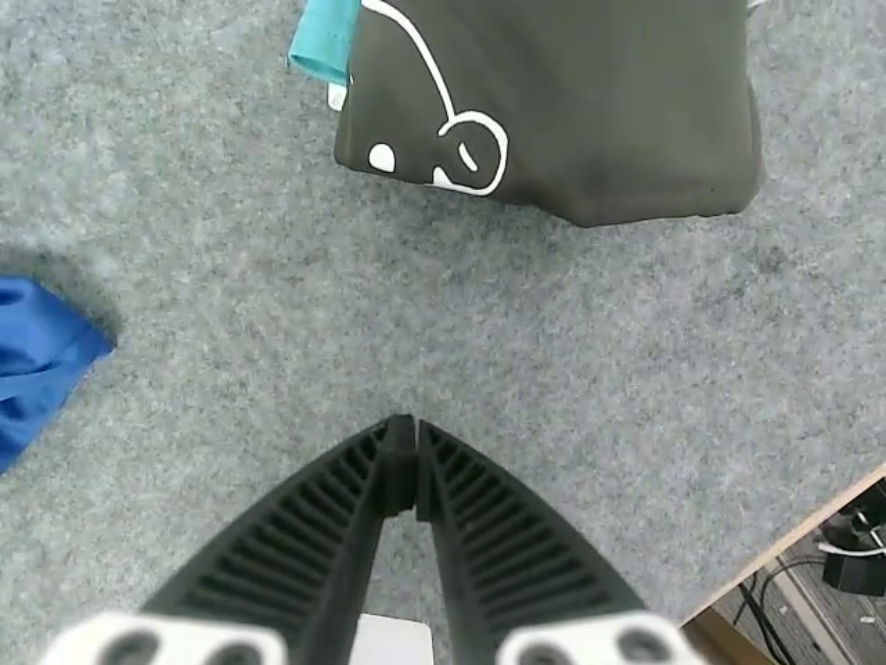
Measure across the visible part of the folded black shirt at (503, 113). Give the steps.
True size ≈ 14.3 cm
Edge pixels: (339, 113), (756, 113)
Size in the image = 756 - 339 = 417 px
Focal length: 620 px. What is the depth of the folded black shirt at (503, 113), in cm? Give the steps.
Distance = focal length · true size / size in the image = 620 · 14.3 / 417 = 21.3 cm
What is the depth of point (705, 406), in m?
0.271
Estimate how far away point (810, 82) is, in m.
0.272
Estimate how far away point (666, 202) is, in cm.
22.0
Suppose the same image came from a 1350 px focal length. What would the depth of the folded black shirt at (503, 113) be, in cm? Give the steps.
Distance = focal length · true size / size in the image = 1350 · 14.3 / 417 = 46.3 cm
